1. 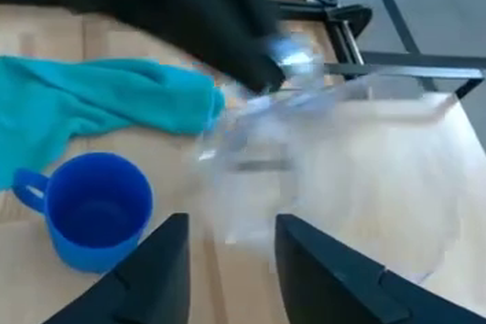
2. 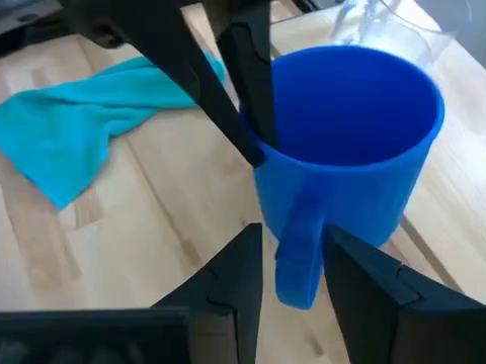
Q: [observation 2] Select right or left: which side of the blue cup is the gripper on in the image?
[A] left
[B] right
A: [A] left
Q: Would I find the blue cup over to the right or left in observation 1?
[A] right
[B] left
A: [B] left
